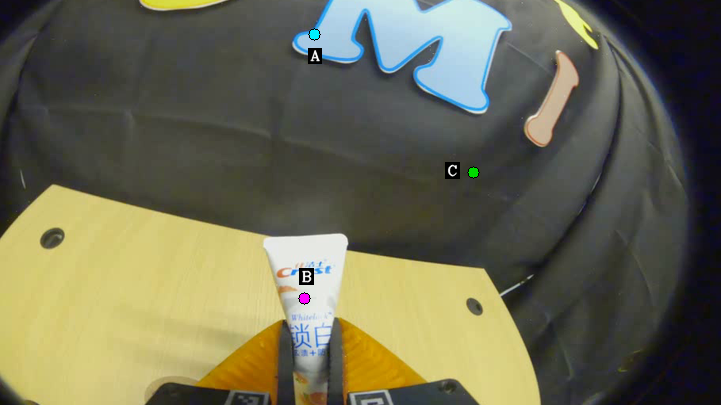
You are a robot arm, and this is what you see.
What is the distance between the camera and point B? Somewhere near 119 mm.
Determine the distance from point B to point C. 544 mm
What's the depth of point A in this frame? About 344 mm.
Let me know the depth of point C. That's 555 mm.
